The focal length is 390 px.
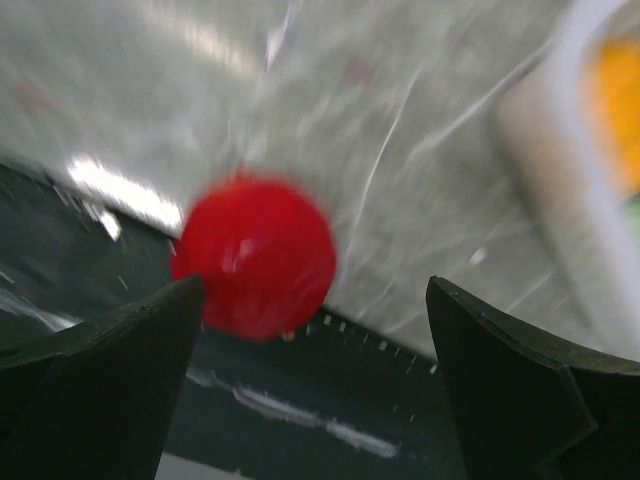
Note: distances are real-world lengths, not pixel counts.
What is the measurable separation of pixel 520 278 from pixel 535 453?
215 millimetres

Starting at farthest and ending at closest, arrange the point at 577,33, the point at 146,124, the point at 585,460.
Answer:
the point at 146,124, the point at 577,33, the point at 585,460

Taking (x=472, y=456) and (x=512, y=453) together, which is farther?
(x=472, y=456)

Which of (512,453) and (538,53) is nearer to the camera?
(512,453)

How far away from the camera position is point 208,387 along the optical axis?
235 mm

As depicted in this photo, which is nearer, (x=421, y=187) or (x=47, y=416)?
(x=47, y=416)

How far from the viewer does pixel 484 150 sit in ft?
0.808

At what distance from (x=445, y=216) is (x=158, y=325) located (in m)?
0.188

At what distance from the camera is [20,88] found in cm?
19.6

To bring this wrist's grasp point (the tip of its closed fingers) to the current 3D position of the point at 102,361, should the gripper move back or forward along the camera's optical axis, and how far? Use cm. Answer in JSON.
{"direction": "back", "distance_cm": 6.4}

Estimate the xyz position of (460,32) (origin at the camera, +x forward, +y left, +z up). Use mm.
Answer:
(231, -79, 122)

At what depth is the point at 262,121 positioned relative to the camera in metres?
0.219

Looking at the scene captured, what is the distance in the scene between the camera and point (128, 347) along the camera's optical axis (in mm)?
95

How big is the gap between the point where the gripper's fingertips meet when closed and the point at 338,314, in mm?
103

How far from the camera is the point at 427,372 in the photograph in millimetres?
265

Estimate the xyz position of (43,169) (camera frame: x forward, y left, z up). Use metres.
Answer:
(0.204, 0.149, 0.036)

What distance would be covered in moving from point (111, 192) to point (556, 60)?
0.703 feet

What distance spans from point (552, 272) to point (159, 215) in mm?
258

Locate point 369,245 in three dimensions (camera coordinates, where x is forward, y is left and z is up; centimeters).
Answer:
(24.3, -2.6, -0.5)

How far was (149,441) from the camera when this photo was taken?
10.7 cm

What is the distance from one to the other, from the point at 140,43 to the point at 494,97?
20.5 centimetres

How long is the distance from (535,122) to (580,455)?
23.3cm

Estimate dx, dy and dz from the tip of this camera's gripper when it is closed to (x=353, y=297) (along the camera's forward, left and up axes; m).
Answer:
(0.098, -0.021, -0.019)

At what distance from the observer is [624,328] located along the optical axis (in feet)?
0.899

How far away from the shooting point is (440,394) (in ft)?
0.883

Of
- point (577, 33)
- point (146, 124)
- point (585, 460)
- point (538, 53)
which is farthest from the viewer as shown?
point (538, 53)

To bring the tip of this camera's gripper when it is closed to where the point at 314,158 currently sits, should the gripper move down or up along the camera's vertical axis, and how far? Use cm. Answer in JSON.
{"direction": "up", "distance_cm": 6.4}
